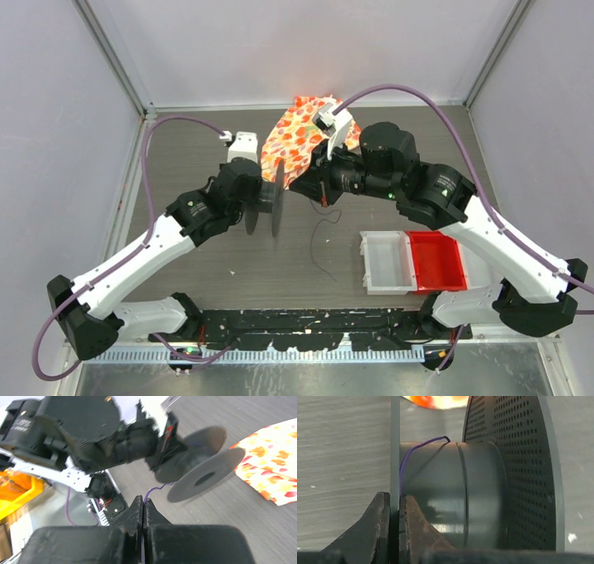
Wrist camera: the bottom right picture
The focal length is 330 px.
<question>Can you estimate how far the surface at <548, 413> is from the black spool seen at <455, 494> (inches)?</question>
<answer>Approx. 2.5 in</answer>
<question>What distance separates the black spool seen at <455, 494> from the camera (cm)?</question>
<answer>Approx. 18.1 cm</answer>
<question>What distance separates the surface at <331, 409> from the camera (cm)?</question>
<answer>Approx. 38.6 cm</answer>
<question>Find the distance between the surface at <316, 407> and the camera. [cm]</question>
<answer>Approx. 38.4 cm</answer>
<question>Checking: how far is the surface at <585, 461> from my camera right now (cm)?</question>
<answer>Approx. 41.6 cm</answer>
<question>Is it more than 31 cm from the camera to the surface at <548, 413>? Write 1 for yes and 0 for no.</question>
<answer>0</answer>
